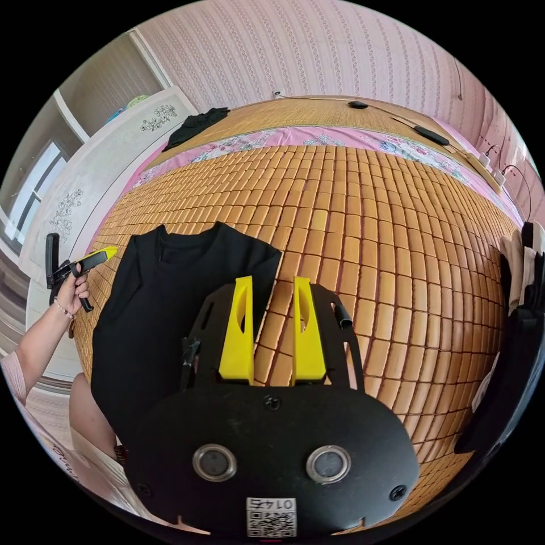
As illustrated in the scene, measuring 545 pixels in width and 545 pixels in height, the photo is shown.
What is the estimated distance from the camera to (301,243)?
0.180 meters

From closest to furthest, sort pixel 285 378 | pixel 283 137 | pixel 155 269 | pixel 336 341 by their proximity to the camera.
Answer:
1. pixel 336 341
2. pixel 285 378
3. pixel 155 269
4. pixel 283 137

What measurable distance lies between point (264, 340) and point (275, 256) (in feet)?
0.294

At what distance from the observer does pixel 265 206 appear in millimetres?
218

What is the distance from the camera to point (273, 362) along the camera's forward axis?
139mm

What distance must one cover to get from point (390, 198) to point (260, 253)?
20.5cm

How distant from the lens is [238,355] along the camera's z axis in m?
0.065

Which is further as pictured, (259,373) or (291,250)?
(291,250)

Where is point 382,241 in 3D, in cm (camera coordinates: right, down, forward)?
(12.8, -4.2, 15.6)

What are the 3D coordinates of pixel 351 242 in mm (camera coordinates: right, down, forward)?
(89, -41, 165)

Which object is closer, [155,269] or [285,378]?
[285,378]

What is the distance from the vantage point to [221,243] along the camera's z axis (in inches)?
7.99

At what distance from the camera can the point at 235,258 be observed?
190mm

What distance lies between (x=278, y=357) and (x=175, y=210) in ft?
1.152

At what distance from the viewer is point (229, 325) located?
77mm

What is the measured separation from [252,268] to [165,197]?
1.238 ft

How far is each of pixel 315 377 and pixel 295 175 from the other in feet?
0.924

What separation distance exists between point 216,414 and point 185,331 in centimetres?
16.6

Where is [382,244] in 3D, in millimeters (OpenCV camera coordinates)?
(127, -38, 155)

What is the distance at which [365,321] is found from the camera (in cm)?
13.3

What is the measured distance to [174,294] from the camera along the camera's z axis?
0.199m

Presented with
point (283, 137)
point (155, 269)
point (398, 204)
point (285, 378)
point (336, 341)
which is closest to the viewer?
point (336, 341)

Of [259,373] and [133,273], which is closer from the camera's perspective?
[259,373]
